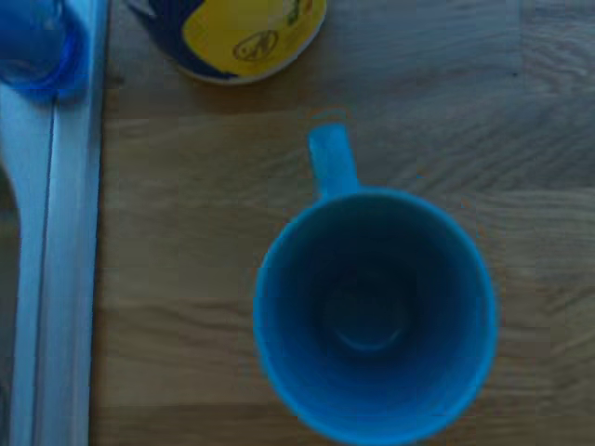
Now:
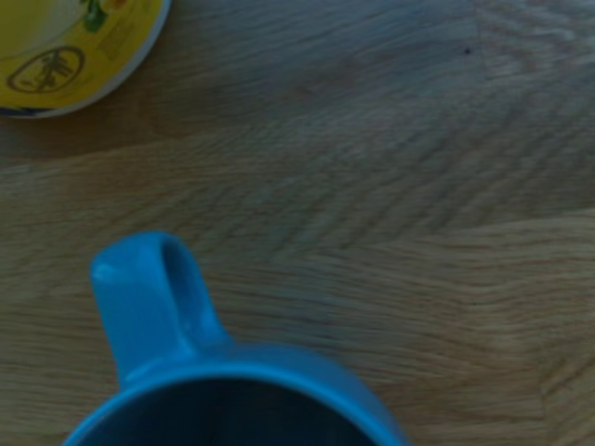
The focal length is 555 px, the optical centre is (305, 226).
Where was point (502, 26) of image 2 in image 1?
[540, 61]
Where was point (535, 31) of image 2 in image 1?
[562, 67]
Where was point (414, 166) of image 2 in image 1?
[471, 146]
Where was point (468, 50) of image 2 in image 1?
[515, 74]
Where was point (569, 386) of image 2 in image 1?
[564, 306]
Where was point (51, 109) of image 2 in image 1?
[236, 77]
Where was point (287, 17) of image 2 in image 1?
[396, 39]
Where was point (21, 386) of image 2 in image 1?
[181, 264]
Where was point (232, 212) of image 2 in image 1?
hidden
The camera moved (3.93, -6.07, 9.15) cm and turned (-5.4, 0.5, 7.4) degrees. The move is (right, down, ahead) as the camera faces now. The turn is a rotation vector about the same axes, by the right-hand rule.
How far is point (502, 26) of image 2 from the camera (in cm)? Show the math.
In image 1: (540, 61)
Lens distortion: small
Without the rotation = (540, 61) rotated by (5.4, -0.5, -7.4) degrees = (515, -27)
Disparity in y = -27 - 26 = -53 px
Pixels from centre = -27 - 226 = -253 px
Depth = (focal length · move down - pixels from centre · move ahead) / disparity = (555 · (-6.07) - (-253) · 9.15) / (-53) = (-3368.85 - (-2314.95)) / (-53) = -1053.9 / (-53) = 19.9 cm
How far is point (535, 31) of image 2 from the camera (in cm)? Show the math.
In image 1: (562, 67)
Lens distortion: small
Without the rotation = (562, 67) rotated by (5.4, -0.5, -7.4) degrees = (538, -23)
Disparity in y = -23 - 31 = -54 px
Pixels from centre = -23 - 226 = -249 px
Depth = (focal length · move down - pixels from centre · move ahead) / disparity = (555 · (-6.07) - (-249) · 9.15) / (-54) = (-3368.85 - (-2278.35)) / (-54) = -1090.5 / (-54) = 20.2 cm
